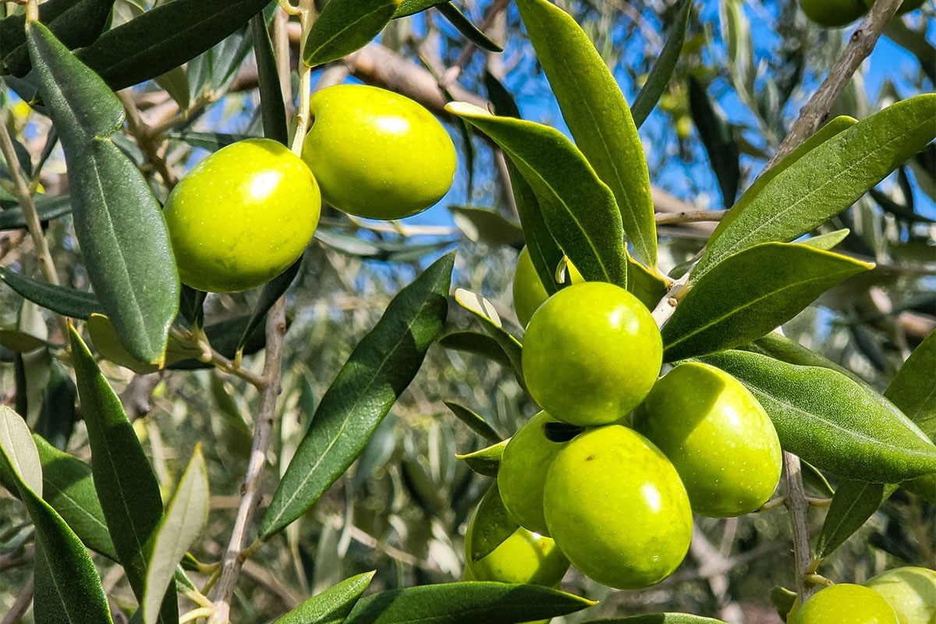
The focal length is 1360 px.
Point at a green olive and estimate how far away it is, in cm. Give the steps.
Pixel: (618, 507)
Endpoints: (579, 436), (659, 580)
Span in pixels = √((659 − 579)² + (580 − 436)²) = 165 px
Physical span ≈ 2.4 cm
Distance = focal length × physical span ÷ span in pixels = 1360 × 2.4 ÷ 165 = 19.8 cm
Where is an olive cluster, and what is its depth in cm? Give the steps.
Pixel: (626, 440)
Endpoints: (522, 268), (685, 552)
Span in pixels = √((685 − 522)² + (552 − 268)²) = 327 px
Physical span ≈ 4.9 cm
Distance = focal length × physical span ÷ span in pixels = 1360 × 4.9 ÷ 327 = 20.4 cm
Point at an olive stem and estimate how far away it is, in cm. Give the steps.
Pixel: (799, 526)
Endpoints: (791, 453), (806, 599)
Span in pixels = √((806 − 791)² + (599 − 453)²) = 147 px
Physical span ≈ 2.7 cm
Distance = focal length × physical span ÷ span in pixels = 1360 × 2.7 ÷ 147 = 25.0 cm
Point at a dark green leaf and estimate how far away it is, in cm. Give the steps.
Pixel: (108, 201)
Endpoints: (38, 24), (162, 358)
Span in pixels = √((162 − 38)² + (358 − 24)²) = 356 px
Physical span ≈ 5.2 cm
Distance = focal length × physical span ÷ span in pixels = 1360 × 5.2 ÷ 356 = 19.9 cm
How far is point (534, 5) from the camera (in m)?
0.213
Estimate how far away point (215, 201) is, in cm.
21.3
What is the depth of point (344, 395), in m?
0.274
